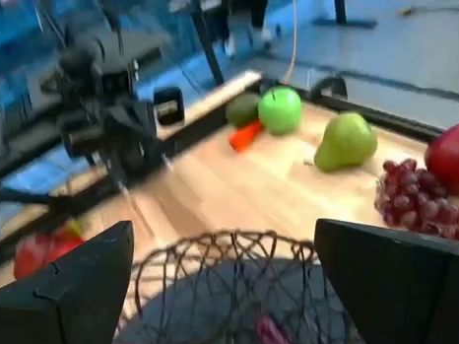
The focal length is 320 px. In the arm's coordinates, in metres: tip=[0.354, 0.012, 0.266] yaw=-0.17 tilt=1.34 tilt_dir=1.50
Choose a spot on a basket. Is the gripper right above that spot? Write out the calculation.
Basket: at (230, 279)
Spot straight below the gripper: below the picture
Offset right in the picture ≈ -0.071 m
Offset up in the picture ≈ 0.180 m
Picture right, in the arm's axes = (cos(yaw), sin(yaw)) = (cos(-0.17), sin(-0.17)) = (0.986, -0.169)
Picture up, in the arm's axes = (-sin(yaw), cos(yaw)) = (0.169, 0.986)
Move = offset right × picture right + offset up × picture up = -0.071 × (0.986, -0.169) + 0.180 × (0.169, 0.986) = (-0.040, 0.189) m
Target = tip + move = (0.354, 0.012) + (-0.040, 0.189) = (0.314, 0.201) m
Distance to move = √((-0.040)² + 0.189²) = 0.193 m
Lined up (within 0.02 m)? 0.193 ≥ 0.02, so no
